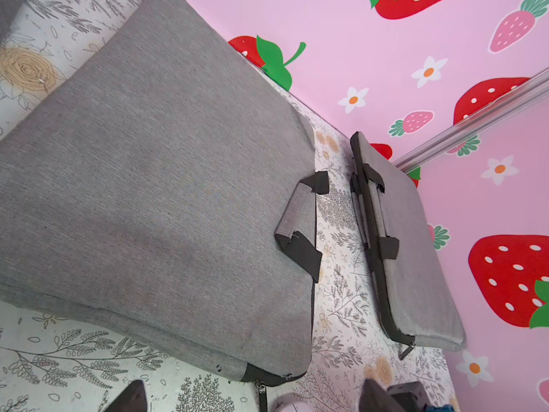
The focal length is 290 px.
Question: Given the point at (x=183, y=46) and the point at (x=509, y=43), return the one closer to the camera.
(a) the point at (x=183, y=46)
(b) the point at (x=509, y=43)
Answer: (a)

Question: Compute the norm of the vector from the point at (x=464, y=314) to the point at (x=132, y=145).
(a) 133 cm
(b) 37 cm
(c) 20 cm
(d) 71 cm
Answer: (d)

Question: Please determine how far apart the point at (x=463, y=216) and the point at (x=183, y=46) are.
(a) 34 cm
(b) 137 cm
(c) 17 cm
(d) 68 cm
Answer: (d)

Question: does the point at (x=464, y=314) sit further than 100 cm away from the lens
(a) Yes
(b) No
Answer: (b)

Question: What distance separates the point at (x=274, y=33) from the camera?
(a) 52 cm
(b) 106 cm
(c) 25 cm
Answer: (a)

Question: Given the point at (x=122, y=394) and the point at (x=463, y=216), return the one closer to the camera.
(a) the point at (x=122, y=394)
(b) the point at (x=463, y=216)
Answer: (a)

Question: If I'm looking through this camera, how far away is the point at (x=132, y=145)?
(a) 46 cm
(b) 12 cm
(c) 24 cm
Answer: (c)

